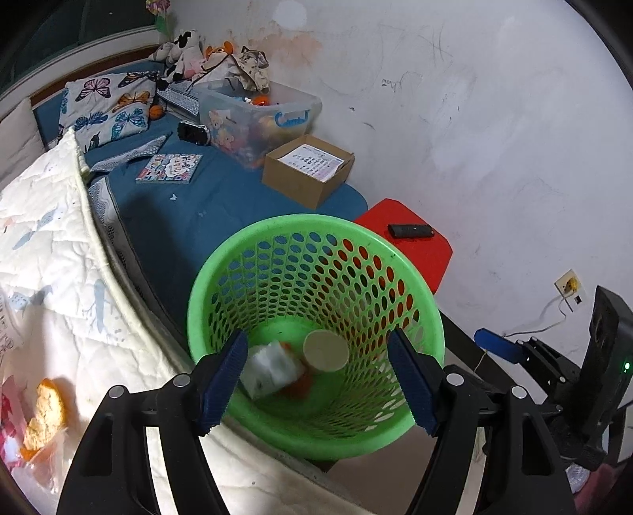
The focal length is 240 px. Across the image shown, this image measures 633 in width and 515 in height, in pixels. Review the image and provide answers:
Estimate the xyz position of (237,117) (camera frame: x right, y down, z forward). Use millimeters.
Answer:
(-252, -486, 642)

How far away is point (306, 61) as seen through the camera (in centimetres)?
65.7

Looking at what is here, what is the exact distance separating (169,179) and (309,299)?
617 millimetres

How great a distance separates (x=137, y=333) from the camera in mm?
136

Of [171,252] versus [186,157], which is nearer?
[171,252]

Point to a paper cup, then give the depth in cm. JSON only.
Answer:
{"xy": [326, 350], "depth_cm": 36.9}

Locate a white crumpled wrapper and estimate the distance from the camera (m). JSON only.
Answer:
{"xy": [269, 370], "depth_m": 0.319}

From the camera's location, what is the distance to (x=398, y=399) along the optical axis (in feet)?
0.73

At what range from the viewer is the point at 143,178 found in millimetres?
620

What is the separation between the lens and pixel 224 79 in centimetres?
72.9

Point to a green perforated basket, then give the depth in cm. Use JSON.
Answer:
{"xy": [304, 219], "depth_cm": 29.3}

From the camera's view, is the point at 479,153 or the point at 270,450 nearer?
the point at 270,450

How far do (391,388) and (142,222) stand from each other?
69.6 cm

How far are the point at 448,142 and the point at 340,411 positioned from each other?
72.7cm

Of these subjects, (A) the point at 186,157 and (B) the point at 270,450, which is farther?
(A) the point at 186,157

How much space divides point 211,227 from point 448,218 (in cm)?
71.6

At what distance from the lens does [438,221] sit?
2.399 feet

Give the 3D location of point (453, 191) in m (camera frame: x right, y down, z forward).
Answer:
(0.428, -0.243, 0.644)

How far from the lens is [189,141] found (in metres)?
0.80

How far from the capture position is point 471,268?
28.78 inches
